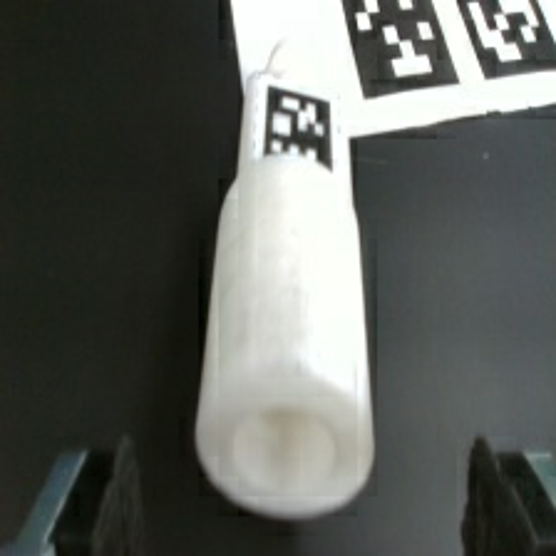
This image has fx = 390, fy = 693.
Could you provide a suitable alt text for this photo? A white object lies on a dark surface between two gripper fingers, with black-and-white square markers nearby.
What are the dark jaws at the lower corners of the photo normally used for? Gripping objects
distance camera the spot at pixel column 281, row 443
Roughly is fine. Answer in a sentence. I'd say 10 cm.
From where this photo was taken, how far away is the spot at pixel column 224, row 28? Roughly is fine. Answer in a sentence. The depth is 17 cm.
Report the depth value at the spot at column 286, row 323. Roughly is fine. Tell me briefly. Estimated at 8 cm.
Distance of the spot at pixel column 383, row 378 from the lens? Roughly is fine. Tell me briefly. Somewhere near 13 cm.
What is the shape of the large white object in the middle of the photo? It is a long cylinder with a narrower section at its far end and a round recess in its near end.
